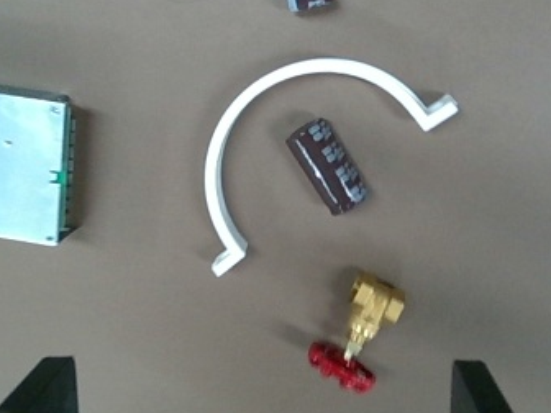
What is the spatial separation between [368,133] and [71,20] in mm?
216

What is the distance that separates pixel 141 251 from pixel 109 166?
2.62 inches

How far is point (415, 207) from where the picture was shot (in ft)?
1.455

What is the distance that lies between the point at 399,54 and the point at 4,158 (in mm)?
269

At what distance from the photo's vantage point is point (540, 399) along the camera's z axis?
477 millimetres

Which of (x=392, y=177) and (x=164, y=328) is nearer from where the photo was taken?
(x=392, y=177)

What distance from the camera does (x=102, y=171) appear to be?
457 millimetres

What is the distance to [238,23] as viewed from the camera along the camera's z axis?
0.419 meters

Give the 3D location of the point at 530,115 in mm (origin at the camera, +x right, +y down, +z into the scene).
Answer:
(172, -61, 418)

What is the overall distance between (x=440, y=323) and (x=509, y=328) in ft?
0.164

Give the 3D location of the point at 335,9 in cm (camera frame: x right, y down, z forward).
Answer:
(4.0, -13.1, 41.0)

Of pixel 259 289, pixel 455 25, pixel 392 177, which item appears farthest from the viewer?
pixel 259 289

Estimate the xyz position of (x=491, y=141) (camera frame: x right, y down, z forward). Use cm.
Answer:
(14.7, -4.4, 42.5)

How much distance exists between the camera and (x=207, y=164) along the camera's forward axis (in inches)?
16.83

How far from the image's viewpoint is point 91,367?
0.503m

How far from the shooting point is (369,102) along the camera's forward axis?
0.426 meters

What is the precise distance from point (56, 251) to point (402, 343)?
263 millimetres

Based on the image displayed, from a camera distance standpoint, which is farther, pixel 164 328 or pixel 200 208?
pixel 164 328

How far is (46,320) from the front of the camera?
495 mm

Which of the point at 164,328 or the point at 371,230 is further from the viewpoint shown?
the point at 164,328

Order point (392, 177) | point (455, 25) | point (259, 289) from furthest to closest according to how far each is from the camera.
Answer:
point (259, 289) → point (392, 177) → point (455, 25)

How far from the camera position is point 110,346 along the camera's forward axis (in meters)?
0.496

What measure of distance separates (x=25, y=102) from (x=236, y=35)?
0.143 m
